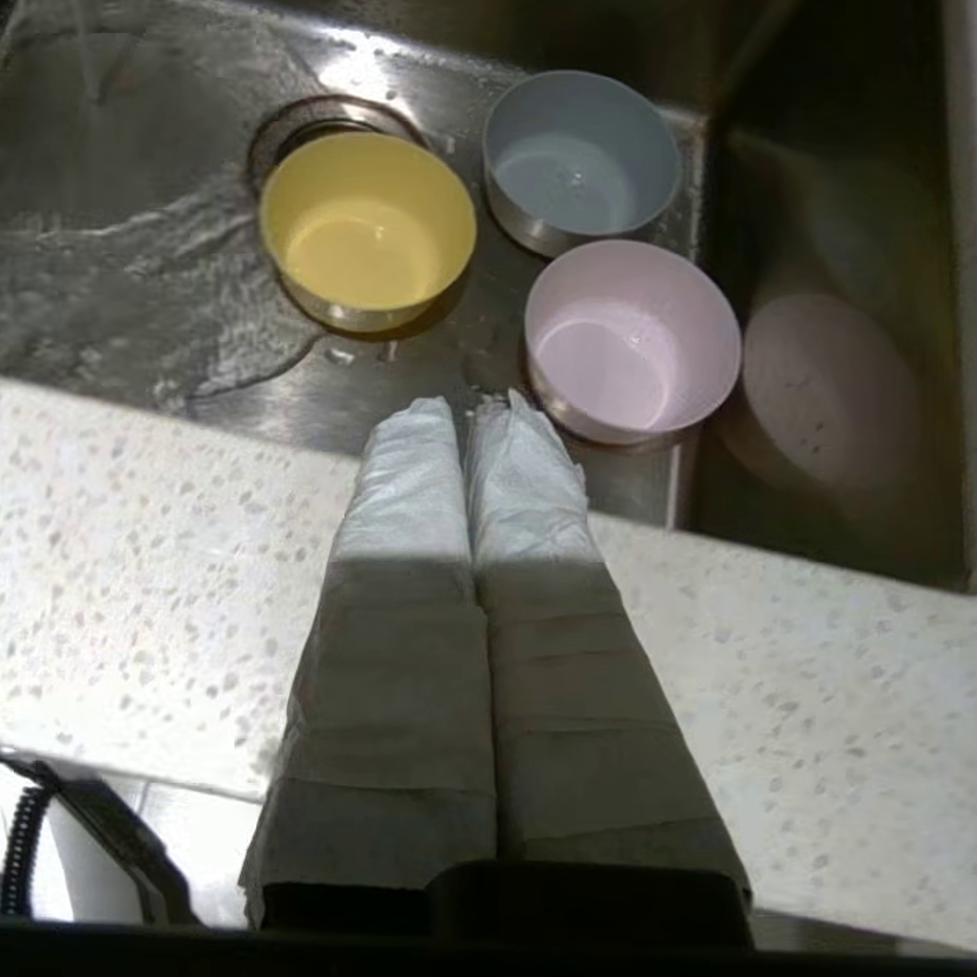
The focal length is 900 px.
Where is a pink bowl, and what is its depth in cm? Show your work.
Pixel: (630, 336)
Opposite edges: (524, 343), (742, 343)
Apparent span = 742 - 524 = 218 px
Real span ~ 10.5 cm
Depth = focal length * real span / apparent span = 900 * 10.5 / 218 = 43.3 cm
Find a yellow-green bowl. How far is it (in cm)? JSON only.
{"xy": [368, 228], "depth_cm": 49.3}
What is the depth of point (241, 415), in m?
0.465
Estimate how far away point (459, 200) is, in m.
0.484
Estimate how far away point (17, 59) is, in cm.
55.8
